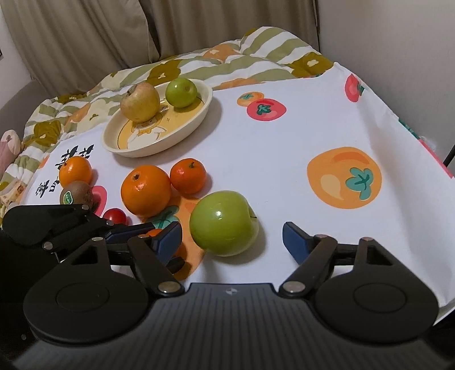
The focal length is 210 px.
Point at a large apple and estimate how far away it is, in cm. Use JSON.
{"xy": [139, 106], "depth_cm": 31.2}
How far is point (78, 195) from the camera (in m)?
0.227
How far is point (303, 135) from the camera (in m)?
0.259
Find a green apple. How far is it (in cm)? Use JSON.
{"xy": [223, 221], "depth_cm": 14.8}
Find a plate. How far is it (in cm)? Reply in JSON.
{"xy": [125, 138], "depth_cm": 33.4}
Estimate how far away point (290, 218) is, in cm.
19.3
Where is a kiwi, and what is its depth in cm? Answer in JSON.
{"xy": [78, 191], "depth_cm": 22.8}
